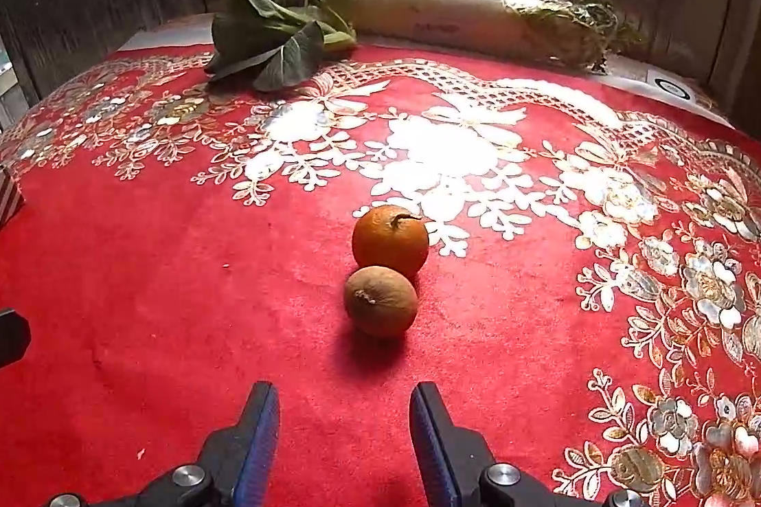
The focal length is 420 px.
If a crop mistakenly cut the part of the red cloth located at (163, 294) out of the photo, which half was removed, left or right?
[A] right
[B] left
B
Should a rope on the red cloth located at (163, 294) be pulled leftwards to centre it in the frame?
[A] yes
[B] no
B
